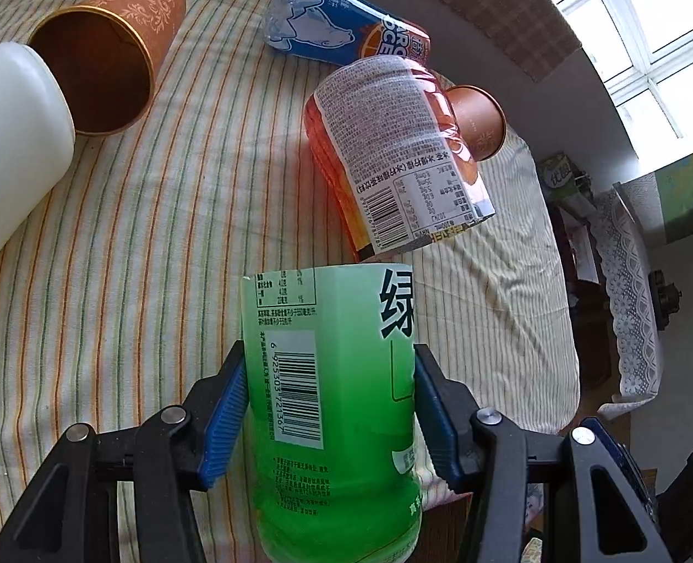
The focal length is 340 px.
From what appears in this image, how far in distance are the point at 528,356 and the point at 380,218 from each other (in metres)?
0.224

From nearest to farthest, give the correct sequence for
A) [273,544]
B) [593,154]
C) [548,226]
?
[273,544], [548,226], [593,154]

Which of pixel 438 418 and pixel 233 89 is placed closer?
pixel 438 418

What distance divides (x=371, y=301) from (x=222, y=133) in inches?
5.35

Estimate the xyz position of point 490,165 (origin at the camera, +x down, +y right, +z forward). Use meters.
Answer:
(-0.124, 0.158, 0.331)

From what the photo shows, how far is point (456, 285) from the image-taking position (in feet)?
0.803

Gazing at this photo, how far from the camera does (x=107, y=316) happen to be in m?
0.114

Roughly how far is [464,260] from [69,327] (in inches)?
10.20

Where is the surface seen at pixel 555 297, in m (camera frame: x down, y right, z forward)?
(0.022, 0.258, 0.361)

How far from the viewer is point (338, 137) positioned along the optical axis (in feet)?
0.497

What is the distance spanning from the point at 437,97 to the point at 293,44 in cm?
11.7

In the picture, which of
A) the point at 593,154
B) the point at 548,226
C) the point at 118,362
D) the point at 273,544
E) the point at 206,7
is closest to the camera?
the point at 273,544

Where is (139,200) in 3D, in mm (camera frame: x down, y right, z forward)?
(-36, -95, 132)

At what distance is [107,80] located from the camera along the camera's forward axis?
0.409 feet

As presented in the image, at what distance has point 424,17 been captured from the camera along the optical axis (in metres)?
0.342

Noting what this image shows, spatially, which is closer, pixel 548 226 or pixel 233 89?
pixel 233 89

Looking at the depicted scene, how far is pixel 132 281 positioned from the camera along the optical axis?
124mm

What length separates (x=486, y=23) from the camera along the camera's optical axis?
1.132 ft

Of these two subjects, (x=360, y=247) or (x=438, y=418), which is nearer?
(x=438, y=418)

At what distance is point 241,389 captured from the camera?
0.329ft

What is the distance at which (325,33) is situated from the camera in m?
0.182

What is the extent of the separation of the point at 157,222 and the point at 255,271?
52mm

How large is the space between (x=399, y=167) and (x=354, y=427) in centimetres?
10.6
